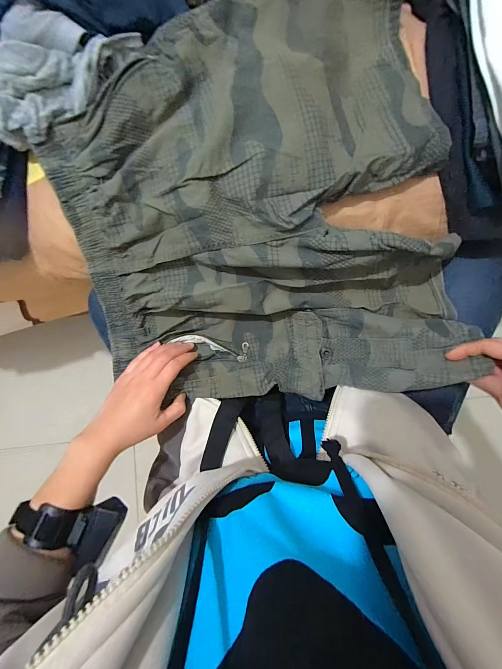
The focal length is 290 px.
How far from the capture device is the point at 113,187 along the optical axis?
0.339 metres

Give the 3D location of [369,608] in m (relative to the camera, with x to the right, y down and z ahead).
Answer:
(0.060, 0.136, 0.159)

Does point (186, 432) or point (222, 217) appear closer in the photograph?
point (222, 217)

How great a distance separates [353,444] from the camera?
346mm

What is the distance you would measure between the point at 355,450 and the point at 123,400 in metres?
0.287

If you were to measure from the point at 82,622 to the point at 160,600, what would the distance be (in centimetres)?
4.2

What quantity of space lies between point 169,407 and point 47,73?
45.4cm

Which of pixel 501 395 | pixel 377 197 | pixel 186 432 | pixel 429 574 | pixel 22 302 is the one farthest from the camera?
pixel 22 302

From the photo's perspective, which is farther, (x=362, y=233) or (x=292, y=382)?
(x=292, y=382)

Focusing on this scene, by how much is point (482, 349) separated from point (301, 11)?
44.8cm

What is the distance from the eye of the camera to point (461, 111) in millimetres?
305

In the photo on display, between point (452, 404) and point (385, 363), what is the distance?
0.428 ft

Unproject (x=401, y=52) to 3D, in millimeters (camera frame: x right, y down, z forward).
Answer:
(187, -353, 327)

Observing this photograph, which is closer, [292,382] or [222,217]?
[222,217]

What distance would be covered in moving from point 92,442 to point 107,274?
21.0 cm

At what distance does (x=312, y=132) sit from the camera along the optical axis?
0.316m

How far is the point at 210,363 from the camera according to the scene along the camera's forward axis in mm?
454

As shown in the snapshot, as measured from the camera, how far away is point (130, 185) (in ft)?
1.129

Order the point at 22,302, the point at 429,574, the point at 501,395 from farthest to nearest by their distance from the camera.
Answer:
the point at 22,302
the point at 501,395
the point at 429,574

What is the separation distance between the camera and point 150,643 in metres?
0.165

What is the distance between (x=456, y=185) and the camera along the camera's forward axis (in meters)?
0.325

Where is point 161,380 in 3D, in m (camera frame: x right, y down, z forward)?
(-0.120, 0.057, 0.393)

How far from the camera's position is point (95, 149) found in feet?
1.134
